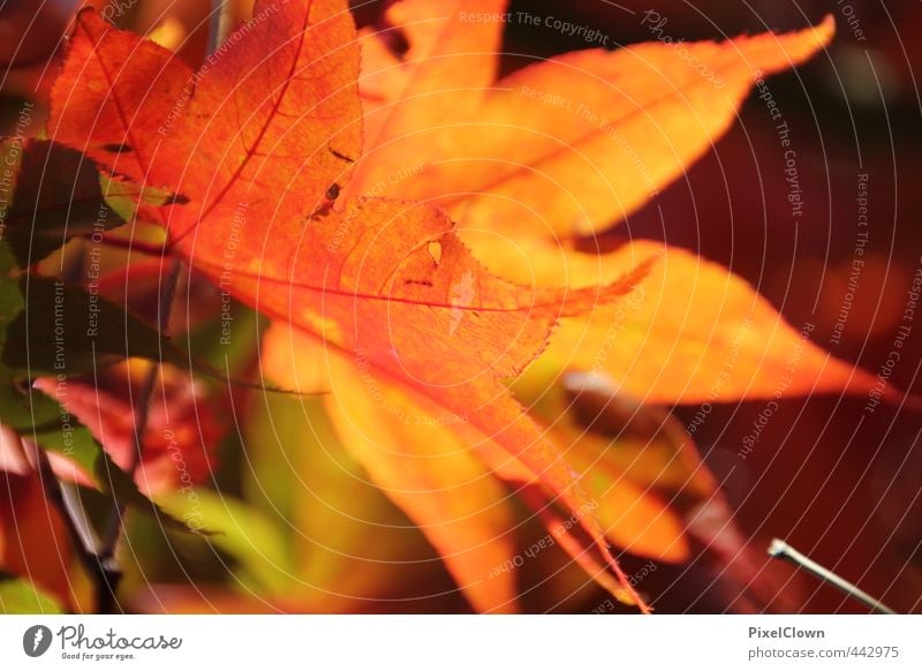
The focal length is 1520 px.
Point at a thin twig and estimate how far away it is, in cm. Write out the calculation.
Location: (140, 442)
Endpoints: (98, 611), (174, 258)
Apparent size = √((174 − 98)² + (611 − 258)²) = 361 px
Actual size ≈ 3.5 cm
Depth = focal length × actual size ÷ apparent size = 1520 × 3.5 ÷ 361 = 14.7 cm
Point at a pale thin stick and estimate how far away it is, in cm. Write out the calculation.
Location: (825, 574)
Endpoints: (771, 543), (896, 613)
Apparent size = √((896 − 771)² + (613 − 543)²) = 143 px
Actual size ≈ 1.5 cm
Depth = focal length × actual size ÷ apparent size = 1520 × 1.5 ÷ 143 = 15.9 cm
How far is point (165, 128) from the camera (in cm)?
14.5
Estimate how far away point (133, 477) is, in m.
0.15
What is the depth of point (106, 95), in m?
0.14
